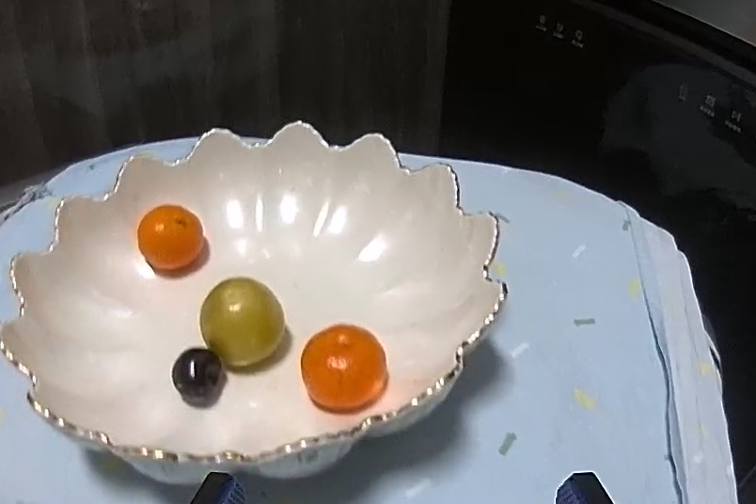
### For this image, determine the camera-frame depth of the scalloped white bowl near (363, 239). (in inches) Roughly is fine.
Roughly 15 inches.

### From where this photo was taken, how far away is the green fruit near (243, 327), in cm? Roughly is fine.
30 centimetres or so.

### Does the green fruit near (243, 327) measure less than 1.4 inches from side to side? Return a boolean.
false

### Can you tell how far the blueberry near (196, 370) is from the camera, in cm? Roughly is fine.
Estimated at 29 centimetres.

